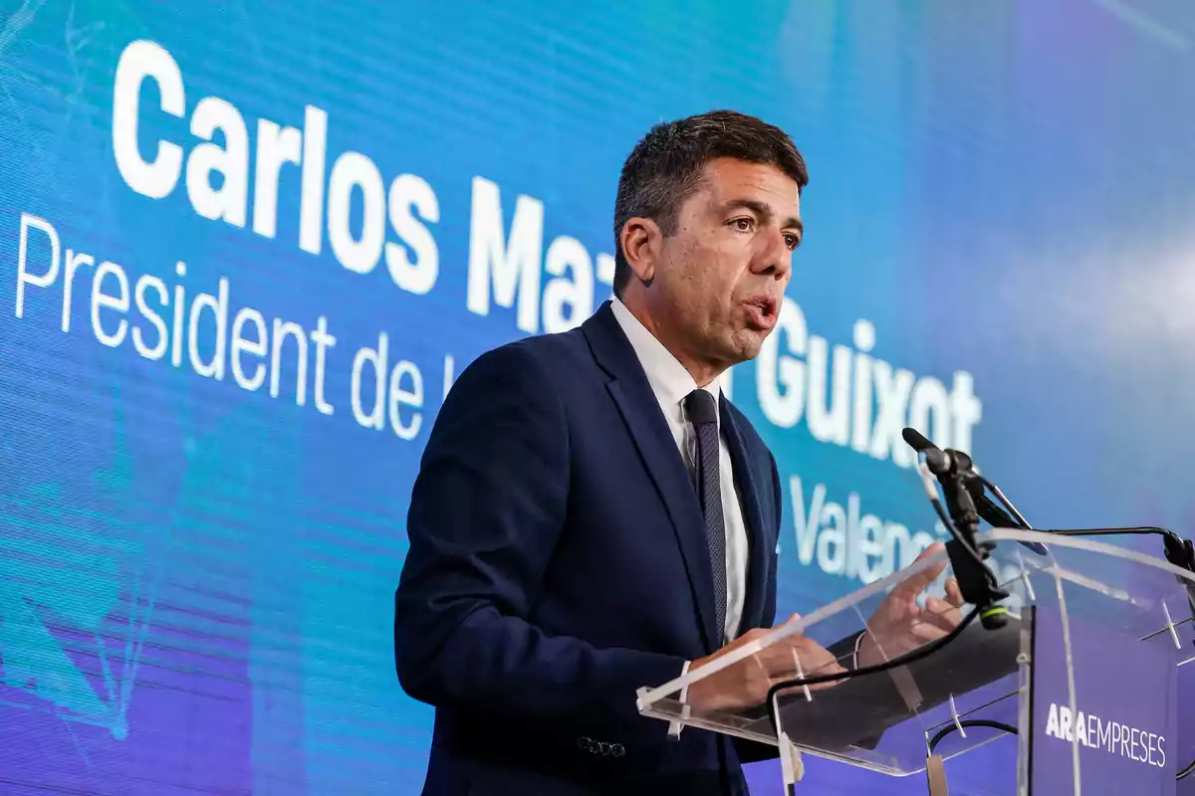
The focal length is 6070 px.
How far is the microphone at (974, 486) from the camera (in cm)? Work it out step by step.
Edges: (903, 428), (1030, 528)
Actual span across the line of sight ≈ 12.9 cm
Apparent span = √((1030 - 903)² + (528 - 428)²) = 162 px
Distance from the camera = focal length × actual span / apparent span = 6070 × 12.9 / 162 = 483.4 cm
